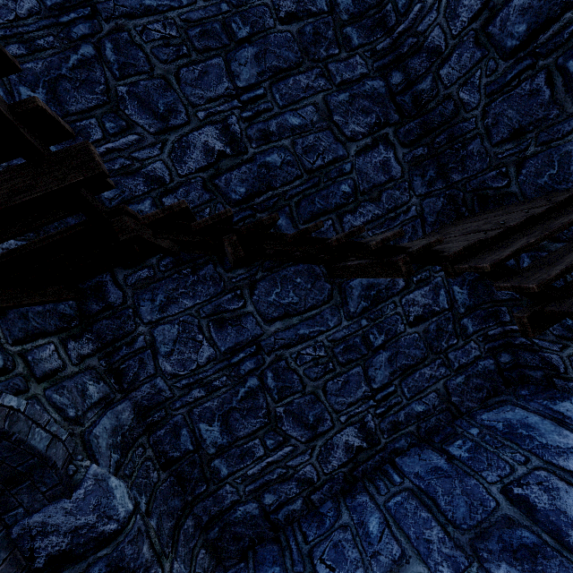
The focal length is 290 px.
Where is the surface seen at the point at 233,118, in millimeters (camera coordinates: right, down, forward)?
(-776, -2444, 4172)

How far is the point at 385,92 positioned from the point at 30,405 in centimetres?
598

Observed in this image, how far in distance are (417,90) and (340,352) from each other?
4.29 m

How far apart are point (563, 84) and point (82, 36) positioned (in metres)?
5.76

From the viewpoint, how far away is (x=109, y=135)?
388cm

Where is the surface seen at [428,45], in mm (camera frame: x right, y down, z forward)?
(2032, -3454, 4102)

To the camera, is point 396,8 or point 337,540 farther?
point 396,8

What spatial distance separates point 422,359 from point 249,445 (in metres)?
3.14

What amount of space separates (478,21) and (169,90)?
399cm

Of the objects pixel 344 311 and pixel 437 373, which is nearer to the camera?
pixel 344 311

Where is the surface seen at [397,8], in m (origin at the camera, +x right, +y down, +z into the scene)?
(1.65, -4.12, 4.24)

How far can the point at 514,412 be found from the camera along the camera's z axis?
467 cm

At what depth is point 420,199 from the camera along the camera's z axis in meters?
4.77

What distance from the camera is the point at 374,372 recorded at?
185 inches

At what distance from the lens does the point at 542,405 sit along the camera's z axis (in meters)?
4.57

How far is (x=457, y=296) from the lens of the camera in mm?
4953

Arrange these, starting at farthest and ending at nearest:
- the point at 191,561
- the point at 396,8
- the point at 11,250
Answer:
the point at 396,8, the point at 191,561, the point at 11,250

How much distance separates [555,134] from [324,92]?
9.84 feet

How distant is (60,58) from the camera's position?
3748 millimetres

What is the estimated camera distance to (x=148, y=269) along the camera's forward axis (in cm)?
402

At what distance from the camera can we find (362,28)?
449 cm

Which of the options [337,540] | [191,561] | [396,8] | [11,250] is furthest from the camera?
[396,8]
